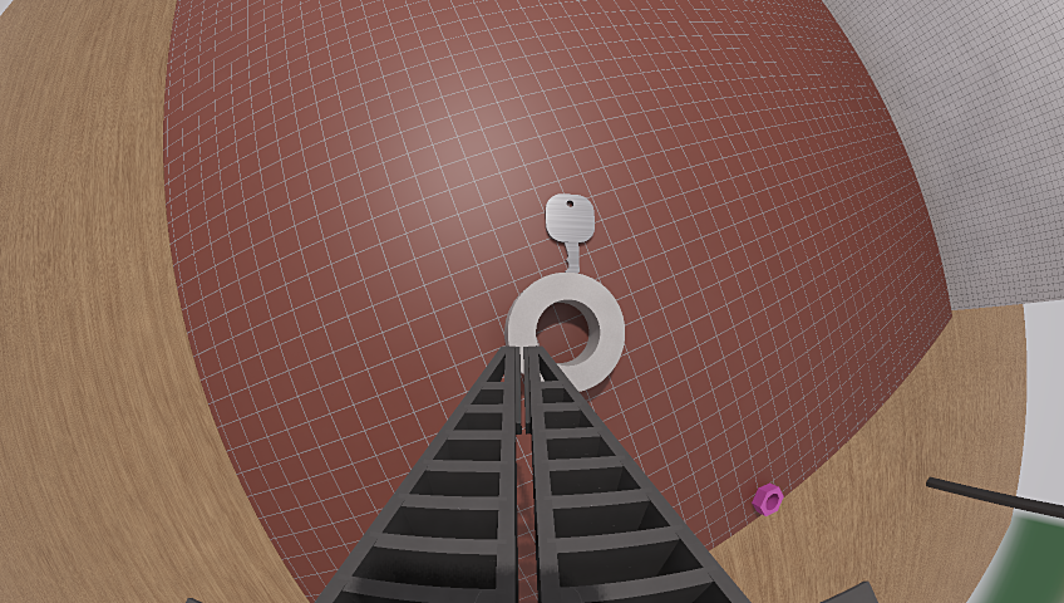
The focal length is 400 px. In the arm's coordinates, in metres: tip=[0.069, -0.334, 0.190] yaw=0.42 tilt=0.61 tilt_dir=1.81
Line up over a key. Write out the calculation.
Key: pixel (570, 225)
Where the gripper would land if lowered vertically: (498, 343)
Error right in the image ≈ 0.039 m
Error up in the image ≈ 0.063 m
Image right, in the arm's axes = (cos(yaw), sin(yaw)) = (cos(0.42), sin(0.42)) = (0.913, 0.408)
Image up, in the arm's axes = (-sin(yaw), cos(yaw)) = (-0.408, 0.913)
Move = error right · image right + error up · image up = 0.039 · (0.913, 0.408) + 0.063 · (-0.408, 0.913) = (0.010, 0.073) m
Goal = tip + move = (0.069, -0.334) + (0.010, 0.073) = (0.079, -0.261) m
Distance to move = √(0.010² + 0.073²) = 0.074 m
Lined up already (within 0.02 m)? 0.074 ≥ 0.02, so no
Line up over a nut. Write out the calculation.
Nut: pixel (772, 501)
Where the gripper would land if lowered vertically: (498, 343)
Error right in the image ≈ 0.183 m
Error up in the image ≈ -0.119 m
Image right, in the arm's axes = (cos(yaw), sin(yaw)) = (cos(0.42), sin(0.42)) = (0.913, 0.408)
Image up, in the arm's axes = (-sin(yaw), cos(yaw)) = (-0.408, 0.913)
Move = error right · image right + error up · image up = 0.183 · (0.913, 0.408) + (-0.119) · (-0.408, 0.913) = (0.216, -0.034) m
Goal = tip + move = (0.069, -0.334) + (0.216, -0.034) = (0.285, -0.368) m
Distance to move = √(0.216² + (-0.034)²) = 0.219 m
Lined up already (within 0.02 m)? 0.219 ≥ 0.02, so no
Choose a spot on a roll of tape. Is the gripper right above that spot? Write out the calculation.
Roll of tape: pixel (594, 312)
Where the gripper would land if lowered vertically: (498, 343)
Error right in the image ≈ 0.045 m
Error up in the image ≈ 0.015 m
Image right, in the arm's axes = (cos(yaw), sin(yaw)) = (cos(0.42), sin(0.42)) = (0.913, 0.408)
Image up, in the arm's axes = (-sin(yaw), cos(yaw)) = (-0.408, 0.913)
Move = error right · image right + error up · image up = 0.045 · (0.913, 0.408) + 0.015 · (-0.408, 0.913) = (0.035, 0.032) m
Goal = tip + move = (0.069, -0.334) + (0.035, 0.032) = (0.104, -0.302) m
Distance to move = √(0.035² + 0.032²) = 0.047 m
Lined up (within 0.02 m)? 0.047 ≥ 0.02, so no
